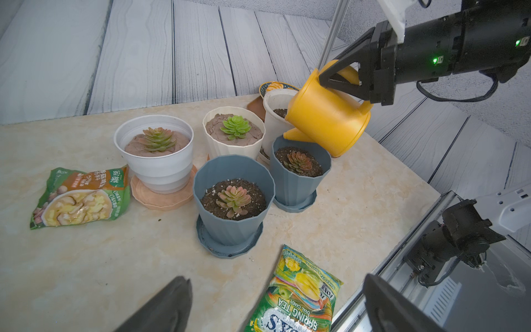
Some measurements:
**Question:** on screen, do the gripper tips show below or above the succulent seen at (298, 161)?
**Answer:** below

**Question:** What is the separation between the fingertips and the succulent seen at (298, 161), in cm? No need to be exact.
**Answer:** around 34 cm

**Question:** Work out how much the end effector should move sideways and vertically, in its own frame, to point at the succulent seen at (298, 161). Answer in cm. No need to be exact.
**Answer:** right: 6 cm, down: 7 cm

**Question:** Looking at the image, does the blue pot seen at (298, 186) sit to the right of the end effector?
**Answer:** yes

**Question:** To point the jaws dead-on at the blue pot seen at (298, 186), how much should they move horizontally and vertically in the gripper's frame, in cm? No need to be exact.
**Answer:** right: 6 cm, down: 11 cm

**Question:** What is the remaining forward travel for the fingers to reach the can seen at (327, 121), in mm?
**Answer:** around 239 mm

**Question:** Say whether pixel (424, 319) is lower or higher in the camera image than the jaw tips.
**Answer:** lower

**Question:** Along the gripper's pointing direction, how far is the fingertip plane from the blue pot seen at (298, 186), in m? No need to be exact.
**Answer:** around 0.27 m

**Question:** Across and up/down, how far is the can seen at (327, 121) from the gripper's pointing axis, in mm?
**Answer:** right: 90 mm, up: 27 mm

